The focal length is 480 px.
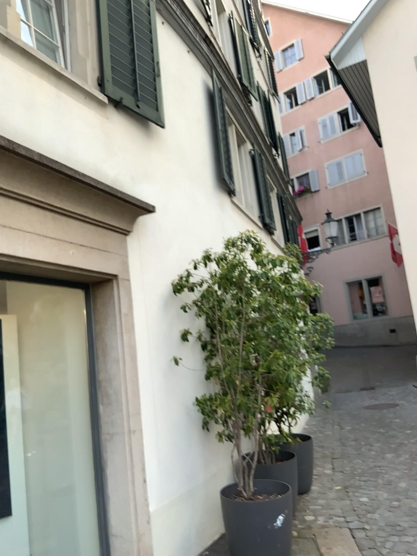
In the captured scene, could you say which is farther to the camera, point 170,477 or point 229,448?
point 229,448

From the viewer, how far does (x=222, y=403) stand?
12.8 ft

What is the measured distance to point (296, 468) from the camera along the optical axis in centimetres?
443

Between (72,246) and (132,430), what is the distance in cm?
134

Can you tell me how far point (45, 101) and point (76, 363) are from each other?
6.08ft

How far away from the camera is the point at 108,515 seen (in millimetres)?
3273

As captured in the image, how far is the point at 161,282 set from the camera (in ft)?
13.4

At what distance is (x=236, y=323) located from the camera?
3.93m

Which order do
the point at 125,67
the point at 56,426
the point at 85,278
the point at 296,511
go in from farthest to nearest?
the point at 296,511
the point at 125,67
the point at 56,426
the point at 85,278

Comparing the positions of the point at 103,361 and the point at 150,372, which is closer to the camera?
the point at 103,361

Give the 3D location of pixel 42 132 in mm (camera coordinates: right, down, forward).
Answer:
(-1036, -911, 3007)

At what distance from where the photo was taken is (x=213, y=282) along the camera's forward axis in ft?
13.7

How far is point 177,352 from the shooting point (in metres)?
4.11

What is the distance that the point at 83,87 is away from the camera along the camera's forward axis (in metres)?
3.55

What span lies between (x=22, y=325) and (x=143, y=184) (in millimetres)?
1508

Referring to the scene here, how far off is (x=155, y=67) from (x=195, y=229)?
158cm

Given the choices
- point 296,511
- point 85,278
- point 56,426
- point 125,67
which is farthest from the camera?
point 296,511

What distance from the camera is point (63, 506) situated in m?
3.51

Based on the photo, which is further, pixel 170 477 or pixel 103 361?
pixel 170 477

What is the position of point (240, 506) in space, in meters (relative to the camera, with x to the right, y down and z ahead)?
(0.23, 1.62, 3.41)

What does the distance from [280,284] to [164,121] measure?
195cm

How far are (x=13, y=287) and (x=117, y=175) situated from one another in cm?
125

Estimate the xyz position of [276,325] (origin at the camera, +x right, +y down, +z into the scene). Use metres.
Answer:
(0.54, 0.38, 3.83)
